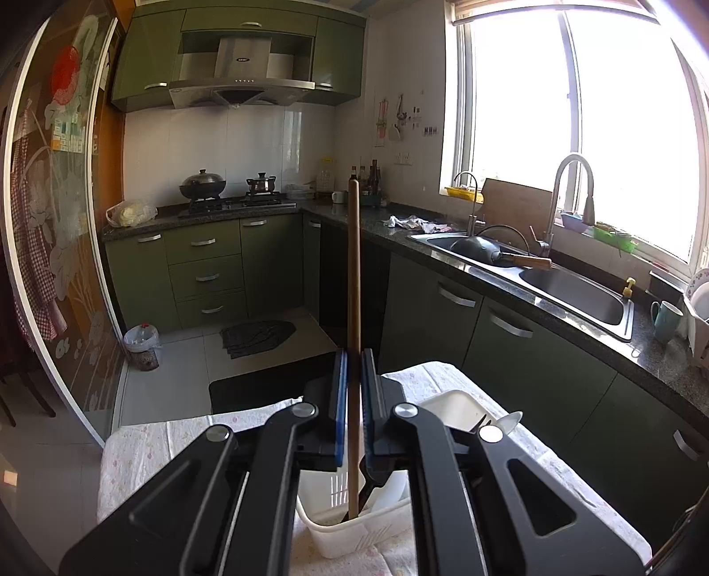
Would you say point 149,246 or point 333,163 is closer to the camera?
point 149,246

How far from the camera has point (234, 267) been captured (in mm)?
1585

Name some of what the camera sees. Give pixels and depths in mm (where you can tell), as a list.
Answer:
- white utensil basket (354, 538)
- glass sliding door (48, 221)
- brown chopstick (353, 283): 127 mm
- sink (571, 292): 741 mm

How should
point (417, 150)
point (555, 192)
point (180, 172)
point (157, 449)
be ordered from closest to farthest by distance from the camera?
point (157, 449) < point (555, 192) < point (417, 150) < point (180, 172)

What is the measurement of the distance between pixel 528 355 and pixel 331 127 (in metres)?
2.253

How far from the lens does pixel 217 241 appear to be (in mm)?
1461

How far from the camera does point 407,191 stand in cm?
161.5

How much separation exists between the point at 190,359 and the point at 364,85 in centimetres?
224.8

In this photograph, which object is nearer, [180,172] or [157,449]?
[157,449]

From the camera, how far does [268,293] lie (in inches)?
70.39

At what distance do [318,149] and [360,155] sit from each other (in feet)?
1.438

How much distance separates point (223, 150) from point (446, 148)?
156.4cm

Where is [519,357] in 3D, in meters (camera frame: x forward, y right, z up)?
(0.571, 0.415, -0.165)

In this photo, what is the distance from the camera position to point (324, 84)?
150.5 cm

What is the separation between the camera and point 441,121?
4.117 feet

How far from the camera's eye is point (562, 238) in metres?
0.849

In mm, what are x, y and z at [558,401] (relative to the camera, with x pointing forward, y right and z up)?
(469, 488, -262)

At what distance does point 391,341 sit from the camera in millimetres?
1070
